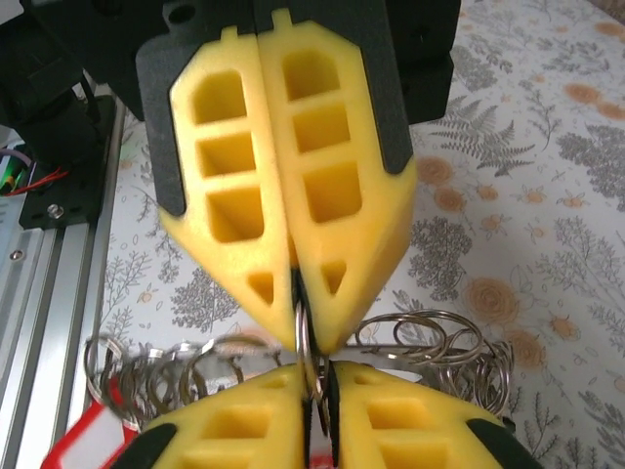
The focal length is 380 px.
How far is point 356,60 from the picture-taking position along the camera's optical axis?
0.074 m

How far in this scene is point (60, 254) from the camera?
34.4 centimetres

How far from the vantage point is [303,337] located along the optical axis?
7.2 centimetres

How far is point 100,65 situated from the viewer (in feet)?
0.327

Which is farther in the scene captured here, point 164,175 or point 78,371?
point 78,371

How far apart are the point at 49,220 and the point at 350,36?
0.383 metres

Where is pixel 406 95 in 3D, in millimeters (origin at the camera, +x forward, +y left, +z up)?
(123, -30, 45)

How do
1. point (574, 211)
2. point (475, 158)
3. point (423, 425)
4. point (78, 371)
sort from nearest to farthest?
point (423, 425), point (78, 371), point (574, 211), point (475, 158)

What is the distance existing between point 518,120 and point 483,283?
0.227 meters

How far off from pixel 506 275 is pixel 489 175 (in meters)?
0.116

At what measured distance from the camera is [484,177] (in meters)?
0.380

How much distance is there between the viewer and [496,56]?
51.0 centimetres

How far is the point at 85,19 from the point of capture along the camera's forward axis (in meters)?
0.089

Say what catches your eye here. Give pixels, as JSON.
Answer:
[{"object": "keyring", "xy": [303, 337]}]

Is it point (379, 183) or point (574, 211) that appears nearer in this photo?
point (379, 183)

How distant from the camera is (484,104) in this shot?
17.72 inches

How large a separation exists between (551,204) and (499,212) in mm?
52

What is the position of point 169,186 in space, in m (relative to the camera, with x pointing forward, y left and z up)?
(0.076, 0.029, 0.010)
